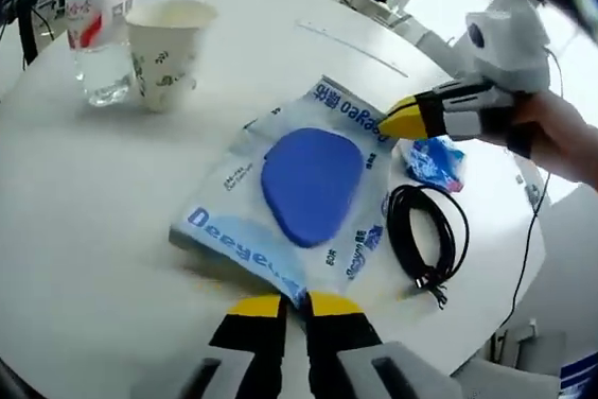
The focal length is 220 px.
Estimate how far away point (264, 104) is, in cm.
20.0
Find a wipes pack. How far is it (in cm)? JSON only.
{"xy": [227, 217], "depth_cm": 13.2}
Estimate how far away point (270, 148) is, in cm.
16.9
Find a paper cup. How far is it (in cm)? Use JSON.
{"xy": [165, 29], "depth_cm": 8.8}
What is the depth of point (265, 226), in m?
0.141
